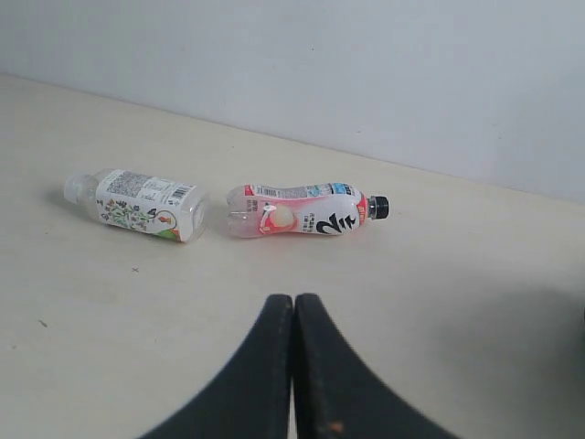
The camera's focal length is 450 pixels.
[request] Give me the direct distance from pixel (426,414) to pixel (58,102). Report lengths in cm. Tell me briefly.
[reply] 80.2 centimeters
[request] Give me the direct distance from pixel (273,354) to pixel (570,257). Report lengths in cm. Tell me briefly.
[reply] 63.4 centimeters
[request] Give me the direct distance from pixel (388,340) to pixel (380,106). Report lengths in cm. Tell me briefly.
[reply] 38.3 centimeters
